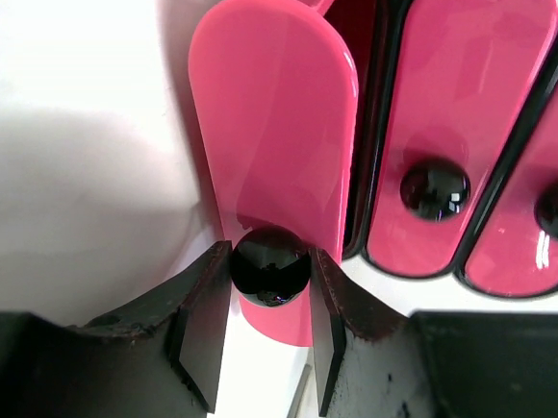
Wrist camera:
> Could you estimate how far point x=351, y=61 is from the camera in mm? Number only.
96
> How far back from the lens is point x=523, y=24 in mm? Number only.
127
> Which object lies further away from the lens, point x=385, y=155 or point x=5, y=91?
point x=385, y=155
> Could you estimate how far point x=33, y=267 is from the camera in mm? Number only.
79
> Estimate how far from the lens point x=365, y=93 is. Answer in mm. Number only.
163
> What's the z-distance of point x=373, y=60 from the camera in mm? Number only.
151
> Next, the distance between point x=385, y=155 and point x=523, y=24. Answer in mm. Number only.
74
